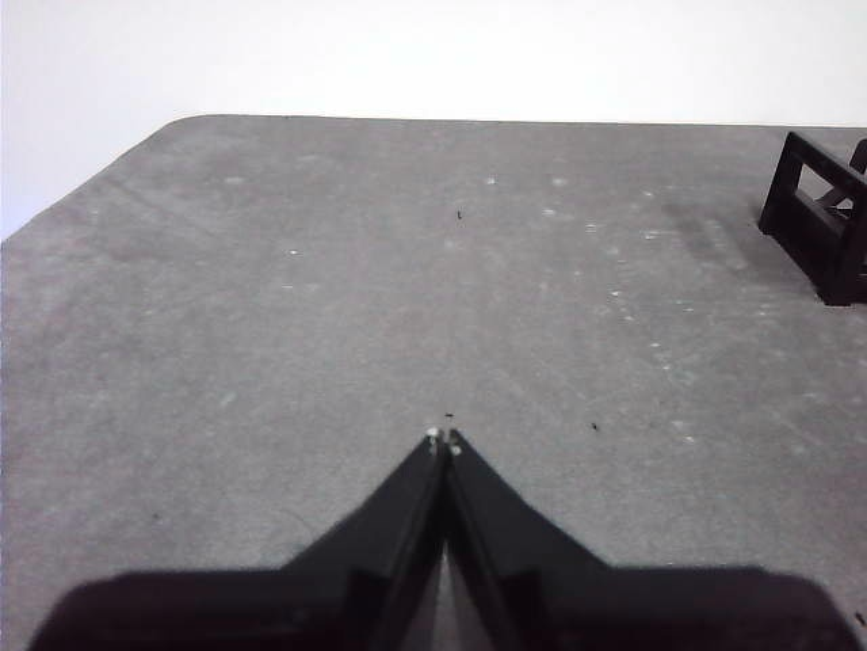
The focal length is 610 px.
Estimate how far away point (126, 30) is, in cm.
70.0
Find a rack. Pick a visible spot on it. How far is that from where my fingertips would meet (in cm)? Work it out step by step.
Where the fingertips would meet: at (443, 450), depth ~ 13.3 cm
Rack: at (820, 216), depth ~ 43.1 cm
Forward = object depth - fingertip depth = 43.1 - 13.3 = 29.8 cm
Right of the fingertips ~ 26.2 cm
Down from the fingertips ~ -10.4 cm
Straight-line distance = sqrt(forward**2 + right**2 + down**2) = sqrt(29.8**2 + 26.2**2 + (-10.4)**2) = 41.0 cm
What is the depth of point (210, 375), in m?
0.340
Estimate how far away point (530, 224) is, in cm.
50.7
